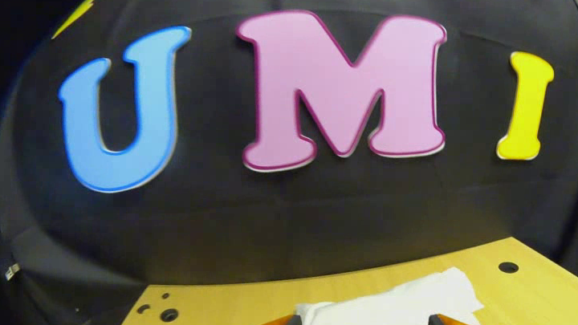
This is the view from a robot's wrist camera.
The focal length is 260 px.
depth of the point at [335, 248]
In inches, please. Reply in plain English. The range from the camera to the point at [335, 248] is 19.4 in.
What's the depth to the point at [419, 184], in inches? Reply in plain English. The z-distance from the camera to the point at [419, 184] is 17.0 in.
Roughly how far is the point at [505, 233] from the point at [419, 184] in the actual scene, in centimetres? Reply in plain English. The straight-line distance between the point at [505, 233] and the point at [419, 184] is 35.4 cm.
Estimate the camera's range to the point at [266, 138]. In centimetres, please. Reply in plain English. The z-distance from the camera to the point at [266, 138] is 40.8 cm.
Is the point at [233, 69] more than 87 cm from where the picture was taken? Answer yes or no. No
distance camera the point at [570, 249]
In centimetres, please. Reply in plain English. From the lens, the point at [570, 249] is about 37.8 cm away.
